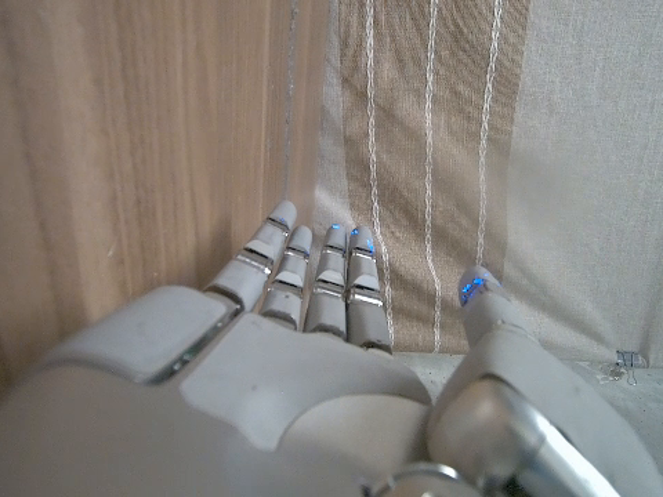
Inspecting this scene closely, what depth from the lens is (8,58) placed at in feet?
0.25

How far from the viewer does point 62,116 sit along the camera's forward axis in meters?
0.09

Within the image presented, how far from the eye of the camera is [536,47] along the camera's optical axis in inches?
20.21

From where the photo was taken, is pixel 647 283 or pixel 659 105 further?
pixel 647 283

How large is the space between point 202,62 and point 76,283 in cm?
10.9

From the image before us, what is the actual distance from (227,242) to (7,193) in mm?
130

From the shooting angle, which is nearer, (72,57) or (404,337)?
(72,57)

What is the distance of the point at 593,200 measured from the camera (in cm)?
57.4

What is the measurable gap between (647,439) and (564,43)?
74.2cm

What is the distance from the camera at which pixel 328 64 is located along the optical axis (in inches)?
21.75

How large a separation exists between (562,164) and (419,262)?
1.052 ft

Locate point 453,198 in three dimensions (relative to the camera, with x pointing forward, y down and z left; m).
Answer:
(0.596, -0.092, -0.243)

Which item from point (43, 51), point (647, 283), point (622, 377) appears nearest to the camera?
point (43, 51)

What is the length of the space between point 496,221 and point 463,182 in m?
0.10

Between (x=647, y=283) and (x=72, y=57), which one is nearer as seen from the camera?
(x=72, y=57)

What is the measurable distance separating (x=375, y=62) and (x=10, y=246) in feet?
1.88

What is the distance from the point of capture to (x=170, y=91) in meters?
0.13

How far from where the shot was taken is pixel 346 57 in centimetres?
54.7

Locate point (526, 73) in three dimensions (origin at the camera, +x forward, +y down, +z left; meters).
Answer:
(0.526, -0.283, -0.344)

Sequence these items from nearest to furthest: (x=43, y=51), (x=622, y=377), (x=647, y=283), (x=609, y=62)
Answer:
(x=43, y=51) < (x=609, y=62) < (x=647, y=283) < (x=622, y=377)

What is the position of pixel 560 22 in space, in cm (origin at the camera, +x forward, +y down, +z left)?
(50.0, -34.9, -38.4)

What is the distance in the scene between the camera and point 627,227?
582mm

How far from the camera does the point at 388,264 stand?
63.8 centimetres
